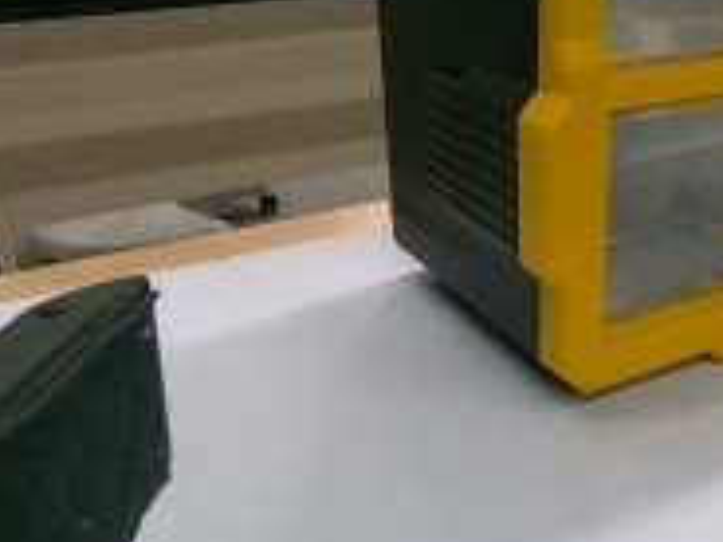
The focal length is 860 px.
How much further from the lens than point [131, 308] is point [367, 528] in centimetres?
Answer: 17.5 cm.
From the camera, how far is point [111, 347] in centimetres?
Answer: 8.6 cm.
Hey, which is nearer the camera, point [528, 5] or point [320, 178]?
Answer: Point [528, 5].
Compare point [410, 394] with point [611, 127]: which one is closer to the camera?
Answer: Point [611, 127].
distance point [410, 394] and point [611, 127]
[centimetres]
Answer: 12.9 cm.
